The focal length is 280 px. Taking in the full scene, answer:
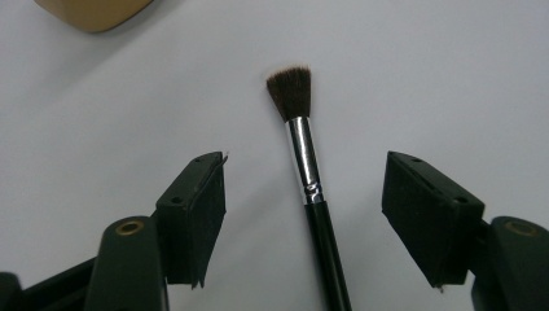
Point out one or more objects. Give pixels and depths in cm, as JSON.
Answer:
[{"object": "thick brush", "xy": [303, 149], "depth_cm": 15.4}]

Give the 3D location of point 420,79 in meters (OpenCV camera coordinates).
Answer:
(0.086, -0.045, 0.165)

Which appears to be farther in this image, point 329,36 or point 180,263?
point 329,36

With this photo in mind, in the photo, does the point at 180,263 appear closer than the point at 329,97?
Yes

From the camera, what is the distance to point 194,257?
0.234 feet

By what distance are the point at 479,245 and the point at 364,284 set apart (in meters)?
0.09

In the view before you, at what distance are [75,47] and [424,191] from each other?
0.694 ft

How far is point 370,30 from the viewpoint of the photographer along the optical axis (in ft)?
0.57

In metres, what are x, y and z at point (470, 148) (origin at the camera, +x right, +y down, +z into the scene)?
(0.109, -0.004, 0.156)

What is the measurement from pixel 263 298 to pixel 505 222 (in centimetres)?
11.4

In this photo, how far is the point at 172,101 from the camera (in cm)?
16.8

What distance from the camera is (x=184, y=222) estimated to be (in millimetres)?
68

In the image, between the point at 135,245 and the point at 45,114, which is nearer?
the point at 135,245

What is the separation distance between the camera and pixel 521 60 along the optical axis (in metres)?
0.17

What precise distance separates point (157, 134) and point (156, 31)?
6.8 centimetres

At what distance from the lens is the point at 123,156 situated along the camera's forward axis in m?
0.16

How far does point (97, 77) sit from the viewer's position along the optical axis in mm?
173

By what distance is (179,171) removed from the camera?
159mm
